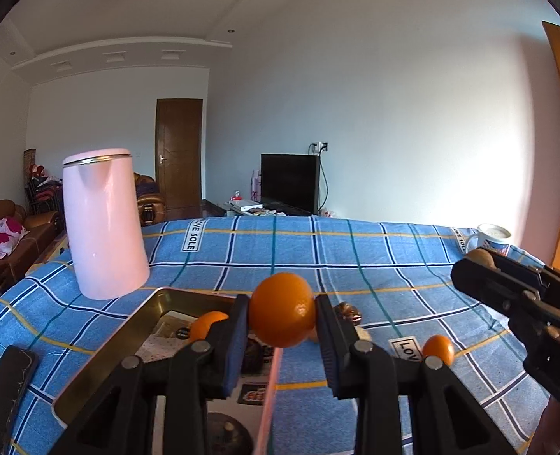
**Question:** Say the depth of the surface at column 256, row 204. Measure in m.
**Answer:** 2.33 m

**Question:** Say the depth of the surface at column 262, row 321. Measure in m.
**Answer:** 0.10 m

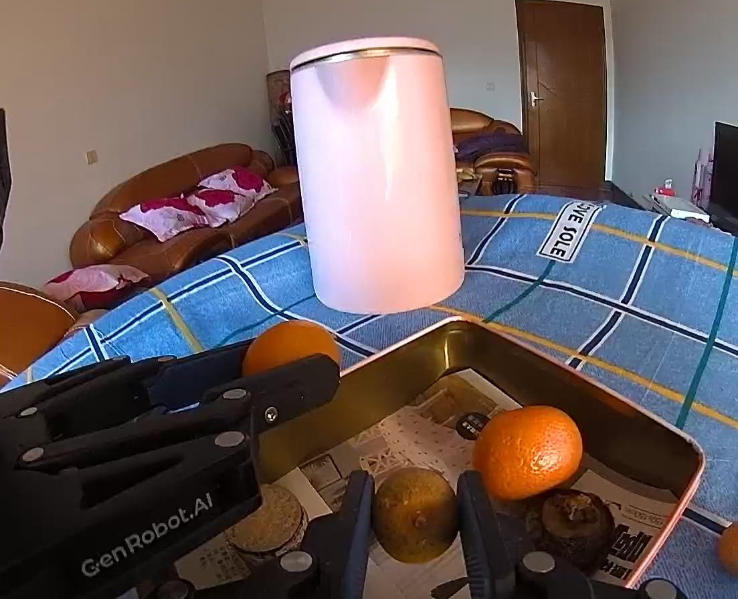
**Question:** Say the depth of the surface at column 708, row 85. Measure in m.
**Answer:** 1.53 m

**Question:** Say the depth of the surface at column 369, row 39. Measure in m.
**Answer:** 0.25 m

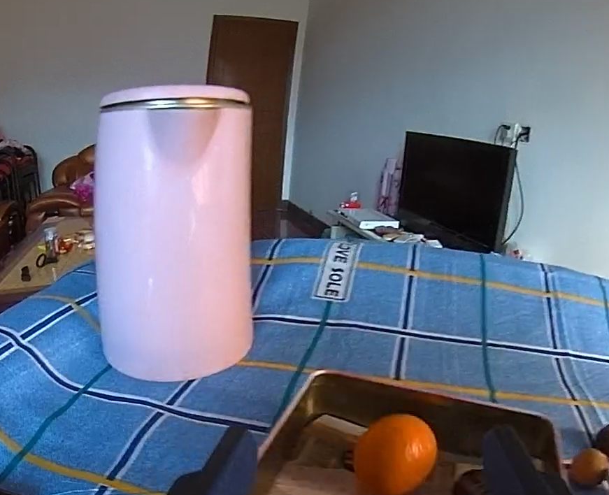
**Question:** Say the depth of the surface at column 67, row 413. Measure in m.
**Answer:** 0.25 m

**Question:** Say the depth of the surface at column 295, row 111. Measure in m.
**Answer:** 4.40 m

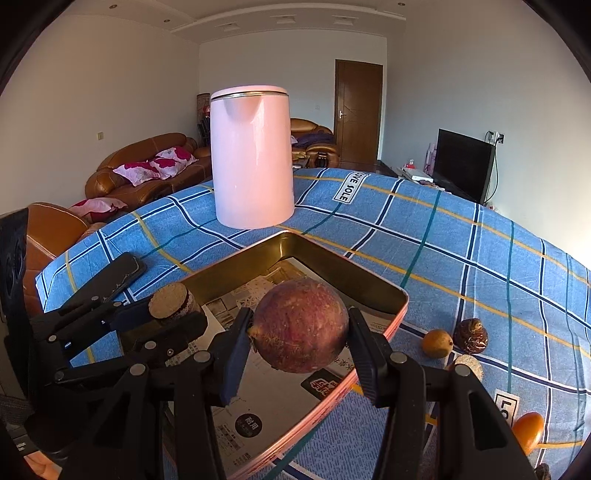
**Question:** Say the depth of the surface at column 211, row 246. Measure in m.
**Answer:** 0.29 m

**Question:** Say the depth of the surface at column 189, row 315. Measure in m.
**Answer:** 0.13 m

